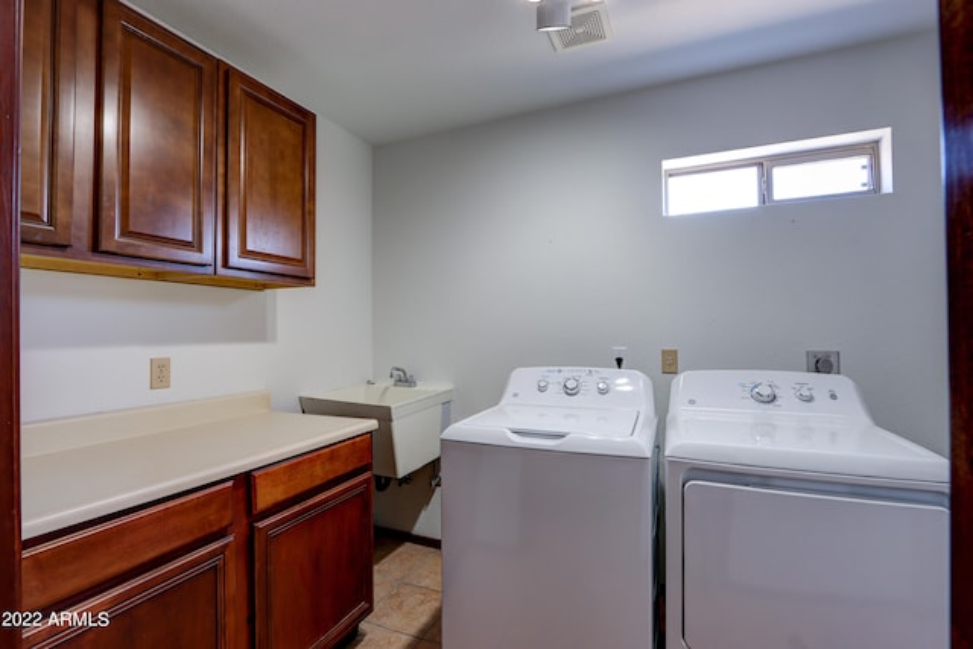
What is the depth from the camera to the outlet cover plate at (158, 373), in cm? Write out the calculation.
Edge pixels: (160, 357), (160, 389)
Physical span across the view ≈ 11.7 cm
Apparent span = 389 − 357 = 32 px
Focal length ≈ 460 px
Depth = focal length × physical span / apparent span = 460 × 11.7 / 32 = 168.2 cm
